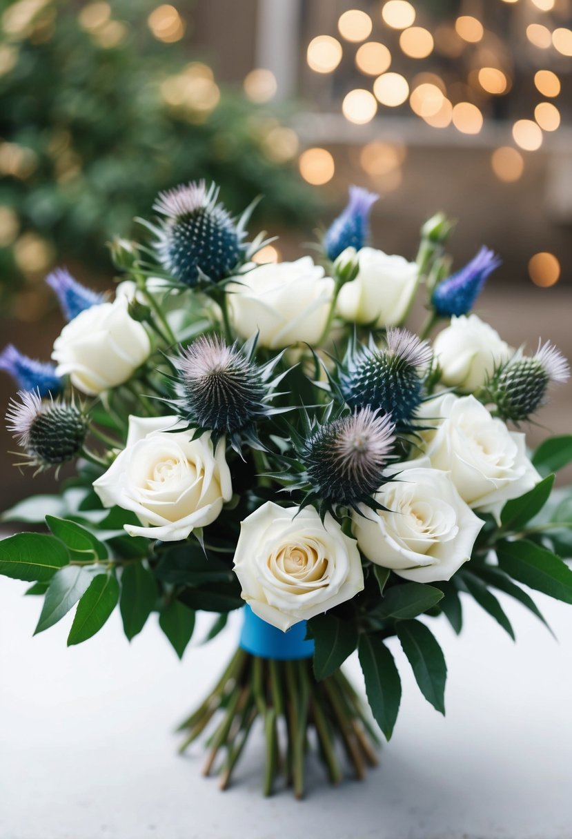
<question>Which has the larger distance to the camera, the blue ribbon wrap or the spiky thistle near (223, 388)? Use a full sentence.</question>
<answer>From the camera's viewpoint, the farther of the blue ribbon wrap and the spiky thistle near (223, 388) is the blue ribbon wrap.</answer>
<question>Give the depth of the green leaf near (380, 682) relative to the camera. No need to be exact. Use a full sentence.</question>
<answer>The green leaf near (380, 682) lies at roughly 640 millimeters from the camera.</answer>
<question>I want to know how far the white rose near (167, 478) is from the camera. No need to be exact. Use a full sentence.</question>
<answer>The depth at the white rose near (167, 478) is 611 millimeters.</answer>
<question>Estimate, in the real 3D scene, the distance from the spiky blue flower near (196, 234) to the spiky thistle near (223, 388). No need to be exact. Use a full sentence.</question>
<answer>Measured point to point, the spiky blue flower near (196, 234) and the spiky thistle near (223, 388) are 106 millimeters apart.</answer>
<question>Has the spiky blue flower near (196, 234) got more than 300 millimeters of space between it and the camera? Answer yes or no.</question>
<answer>Yes.</answer>
<question>1000 millimeters: is pixel (508, 711) farther than that from the camera? Answer yes or no.</question>
<answer>No.</answer>
<question>How far does the white rose near (167, 478) sit from the blue ribbon wrap near (274, 639)? No need to be exact. Use a full sentence.</question>
<answer>The straight-line distance between the blue ribbon wrap near (274, 639) and the white rose near (167, 478) is 165 millimeters.</answer>
<question>Estimate how far from the lens pixel (542, 664) is. No need to be exact. Use a full sentence.</question>
<answer>Relative to the camera, pixel (542, 664) sits at a depth of 879 millimeters.</answer>
